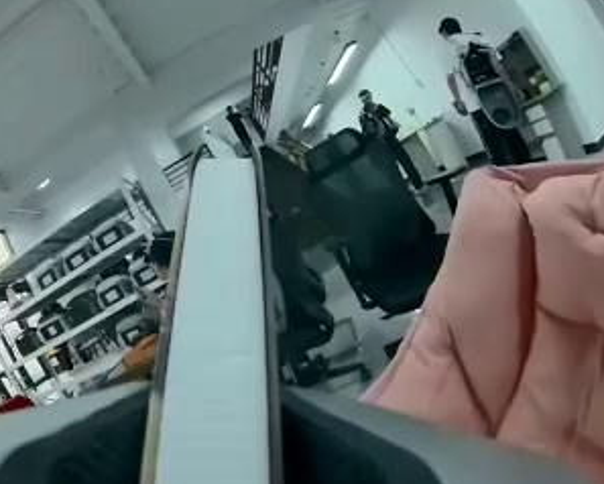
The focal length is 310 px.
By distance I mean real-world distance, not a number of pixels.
The spot at (442, 5) and the spot at (145, 70) are 3.37m apart.
Looking at the spot at (143, 29) and the spot at (442, 5), the camera sits closer to the spot at (143, 29).
Along the camera's viewing axis, the spot at (145, 70) is 2.56m out.
Along the camera's viewing axis, the spot at (110, 143) is 2.79m out.
